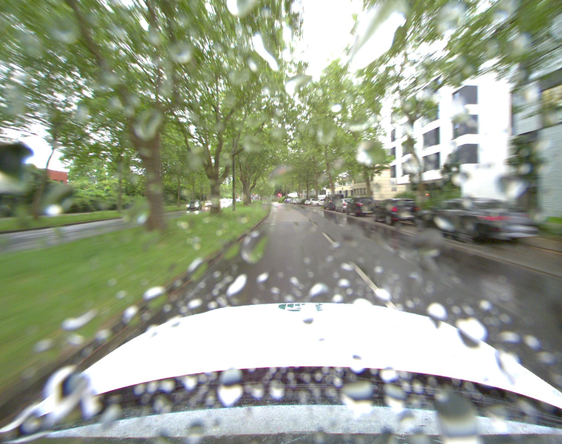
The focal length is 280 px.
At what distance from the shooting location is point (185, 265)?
5.98 m

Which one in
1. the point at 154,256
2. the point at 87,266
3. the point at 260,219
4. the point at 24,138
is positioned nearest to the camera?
the point at 87,266

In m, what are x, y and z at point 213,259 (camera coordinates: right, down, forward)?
(-1.72, 0.94, 7.33)

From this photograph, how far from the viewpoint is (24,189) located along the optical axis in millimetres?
27620

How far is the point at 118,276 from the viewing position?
506cm

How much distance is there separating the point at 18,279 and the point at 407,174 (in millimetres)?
44336

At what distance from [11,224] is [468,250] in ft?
83.4

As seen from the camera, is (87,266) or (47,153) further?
(47,153)

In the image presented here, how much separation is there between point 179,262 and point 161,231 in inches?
165

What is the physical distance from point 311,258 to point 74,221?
22.1 meters

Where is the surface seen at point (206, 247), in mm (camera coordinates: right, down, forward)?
(-2066, 682, 8007)

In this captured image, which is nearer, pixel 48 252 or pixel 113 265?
pixel 113 265

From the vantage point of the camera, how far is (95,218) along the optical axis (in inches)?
961

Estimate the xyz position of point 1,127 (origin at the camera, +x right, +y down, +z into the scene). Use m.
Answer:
(-17.99, -6.09, 18.51)

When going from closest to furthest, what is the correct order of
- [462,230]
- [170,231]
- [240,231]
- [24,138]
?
[462,230], [170,231], [240,231], [24,138]

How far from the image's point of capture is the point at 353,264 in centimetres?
637

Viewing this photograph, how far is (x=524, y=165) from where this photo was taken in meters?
16.7

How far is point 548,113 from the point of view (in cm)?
1016

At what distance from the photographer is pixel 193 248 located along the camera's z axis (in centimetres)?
804

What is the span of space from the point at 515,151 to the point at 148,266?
21.4 meters

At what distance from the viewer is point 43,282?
4.40 metres

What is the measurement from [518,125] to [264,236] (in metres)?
23.3

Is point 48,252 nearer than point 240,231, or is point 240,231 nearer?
point 48,252
